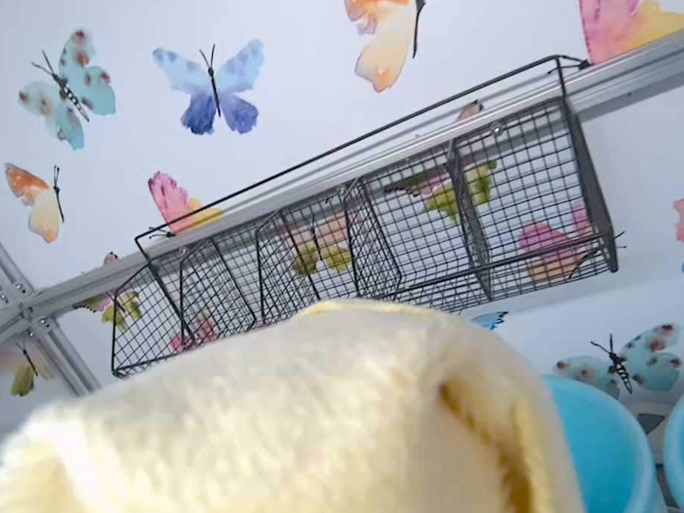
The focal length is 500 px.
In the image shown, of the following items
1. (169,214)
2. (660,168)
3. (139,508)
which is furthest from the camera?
(169,214)

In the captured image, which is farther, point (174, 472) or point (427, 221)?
point (427, 221)

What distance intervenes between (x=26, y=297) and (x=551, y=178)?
78.8cm

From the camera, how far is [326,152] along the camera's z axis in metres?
0.605

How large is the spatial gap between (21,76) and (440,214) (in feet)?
1.842

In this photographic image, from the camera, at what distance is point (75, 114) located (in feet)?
2.223

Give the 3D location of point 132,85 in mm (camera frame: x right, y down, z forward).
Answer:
(-255, -193, 640)

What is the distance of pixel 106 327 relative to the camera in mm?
810

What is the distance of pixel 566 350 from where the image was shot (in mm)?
621

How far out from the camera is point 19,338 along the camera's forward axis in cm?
80.5

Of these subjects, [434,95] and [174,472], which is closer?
[174,472]

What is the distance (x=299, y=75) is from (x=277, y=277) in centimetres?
24.2

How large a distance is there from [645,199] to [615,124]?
0.275 ft

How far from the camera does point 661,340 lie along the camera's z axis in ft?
1.909

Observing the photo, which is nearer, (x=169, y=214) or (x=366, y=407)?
(x=366, y=407)

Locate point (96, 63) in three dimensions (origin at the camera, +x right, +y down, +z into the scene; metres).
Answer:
(-0.300, -0.218, 0.641)

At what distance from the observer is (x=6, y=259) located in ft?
2.630

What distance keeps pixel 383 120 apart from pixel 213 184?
0.237m

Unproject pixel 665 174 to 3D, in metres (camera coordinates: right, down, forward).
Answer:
(0.336, -0.078, 0.521)

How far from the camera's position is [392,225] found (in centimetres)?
61.6

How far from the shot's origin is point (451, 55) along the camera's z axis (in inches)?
20.95

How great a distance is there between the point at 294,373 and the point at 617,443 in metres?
0.426

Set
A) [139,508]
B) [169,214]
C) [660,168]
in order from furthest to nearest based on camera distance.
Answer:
[169,214] > [660,168] > [139,508]
